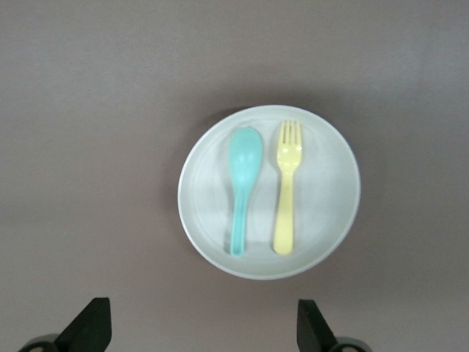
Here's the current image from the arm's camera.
From the middle of the image, which direction, right or left, should a sideways sweep go so that it meets the plate @ (326,196) on its way to the border?
Answer:
right
If the robot kept only the right half of the image, would the part of the plate @ (326,196) still be visible?
Answer:
yes
